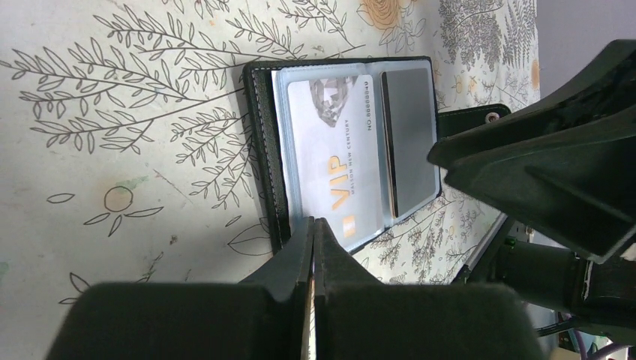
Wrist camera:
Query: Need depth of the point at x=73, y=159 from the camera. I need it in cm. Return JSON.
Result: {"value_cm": 9}
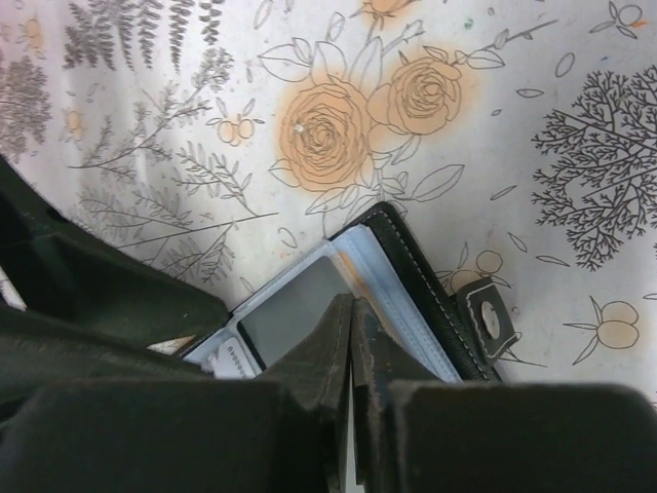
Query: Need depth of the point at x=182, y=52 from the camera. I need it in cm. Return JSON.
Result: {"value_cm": 20}
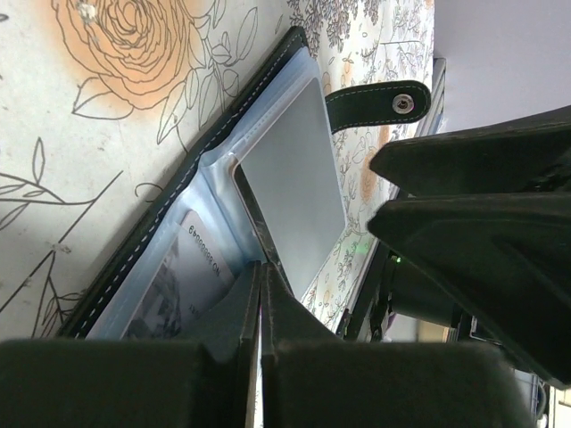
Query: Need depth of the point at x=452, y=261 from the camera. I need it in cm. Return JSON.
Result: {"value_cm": 12}
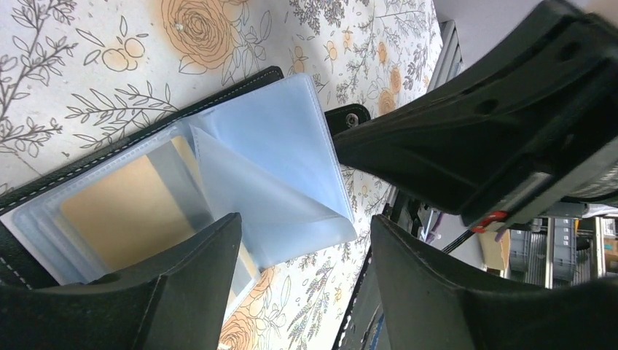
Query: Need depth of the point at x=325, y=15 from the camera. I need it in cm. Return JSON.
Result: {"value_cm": 24}
